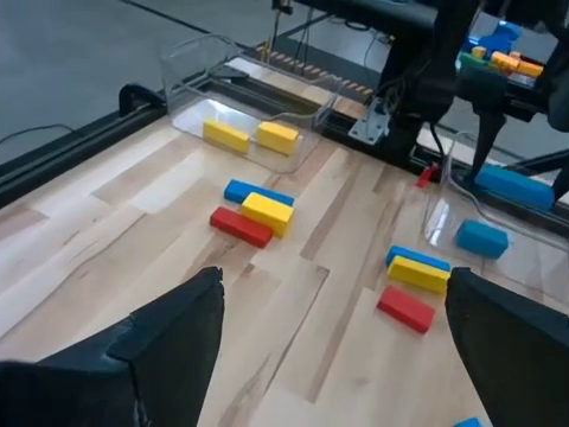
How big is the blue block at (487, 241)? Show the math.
Physical span: about 6.7 cm
Endpoints: (457, 230), (506, 248)
Span in pixels = sqrt((506 - 457)^2 + (248 - 230)^2) = 52 px
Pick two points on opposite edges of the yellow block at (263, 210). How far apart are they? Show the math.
Physical span: about 6.3 cm
Endpoints: (244, 201), (289, 223)
Span in pixels = sqrt((289 - 244)^2 + (223 - 201)^2) = 50 px
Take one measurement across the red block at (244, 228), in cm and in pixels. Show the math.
Physical span: about 7.9 cm
Endpoints: (212, 213), (269, 240)
Span in pixels = sqrt((269 - 212)^2 + (240 - 213)^2) = 63 px
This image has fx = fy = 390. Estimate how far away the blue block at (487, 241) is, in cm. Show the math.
Depth = focal length * physical span / span in pixels = 390 * 6.7 / 52 = 50.2 cm
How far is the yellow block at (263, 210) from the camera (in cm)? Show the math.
Depth = focal length * physical span / span in pixels = 390 * 6.3 / 50 = 49.1 cm
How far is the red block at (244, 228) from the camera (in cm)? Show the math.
Depth = focal length * physical span / span in pixels = 390 * 7.9 / 63 = 48.9 cm
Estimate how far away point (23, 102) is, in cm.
202.2
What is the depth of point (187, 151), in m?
0.577
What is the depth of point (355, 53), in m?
3.346
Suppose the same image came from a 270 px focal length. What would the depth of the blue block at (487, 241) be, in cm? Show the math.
Depth = focal length * physical span / span in pixels = 270 * 6.7 / 52 = 34.8 cm
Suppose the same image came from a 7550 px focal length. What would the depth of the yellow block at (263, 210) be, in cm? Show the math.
Depth = focal length * physical span / span in pixels = 7550 * 6.3 / 50 = 951.3 cm
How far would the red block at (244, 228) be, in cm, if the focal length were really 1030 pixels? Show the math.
Depth = focal length * physical span / span in pixels = 1030 * 7.9 / 63 = 129.2 cm
